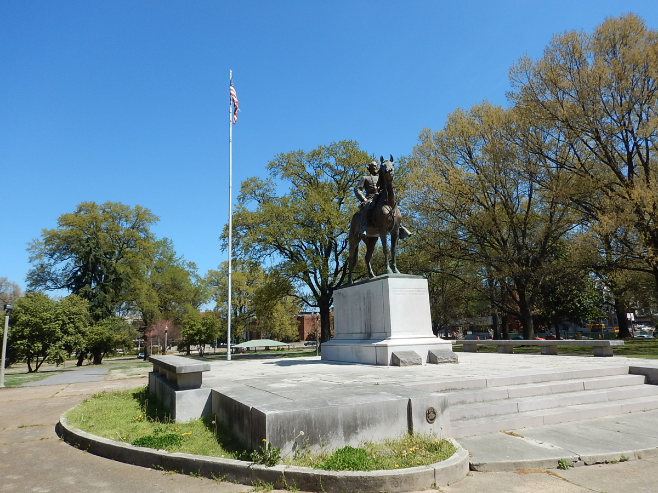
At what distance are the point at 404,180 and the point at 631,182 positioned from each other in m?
15.0

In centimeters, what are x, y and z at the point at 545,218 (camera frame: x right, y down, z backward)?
(1389, -181, -2688)

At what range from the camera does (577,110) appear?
69.7 ft

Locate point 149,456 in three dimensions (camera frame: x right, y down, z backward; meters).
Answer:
(-2.29, 2.68, -5.34)

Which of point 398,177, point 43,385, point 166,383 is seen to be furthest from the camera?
point 398,177

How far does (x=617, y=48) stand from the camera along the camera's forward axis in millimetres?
20953

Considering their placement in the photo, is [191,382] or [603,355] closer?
[191,382]

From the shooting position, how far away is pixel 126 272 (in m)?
42.4

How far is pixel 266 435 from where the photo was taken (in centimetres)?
461

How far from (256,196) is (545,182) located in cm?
2114

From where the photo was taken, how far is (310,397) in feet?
18.7

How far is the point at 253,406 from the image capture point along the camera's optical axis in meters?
5.10

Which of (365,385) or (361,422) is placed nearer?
(361,422)

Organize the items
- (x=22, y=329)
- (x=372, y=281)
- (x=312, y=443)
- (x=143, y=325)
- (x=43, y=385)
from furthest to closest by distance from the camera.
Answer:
1. (x=143, y=325)
2. (x=22, y=329)
3. (x=43, y=385)
4. (x=372, y=281)
5. (x=312, y=443)

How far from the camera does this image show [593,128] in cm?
2128

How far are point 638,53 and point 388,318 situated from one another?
60.7 ft

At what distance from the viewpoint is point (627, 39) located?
67.8ft

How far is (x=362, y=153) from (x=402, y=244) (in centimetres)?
793

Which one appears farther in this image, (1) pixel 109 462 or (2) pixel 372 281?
(2) pixel 372 281

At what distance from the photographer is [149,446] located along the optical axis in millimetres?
5672

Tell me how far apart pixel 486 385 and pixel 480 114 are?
23.5 m

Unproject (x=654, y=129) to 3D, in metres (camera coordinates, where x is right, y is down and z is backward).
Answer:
(15.40, -5.56, -19.78)

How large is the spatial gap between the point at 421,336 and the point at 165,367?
748cm
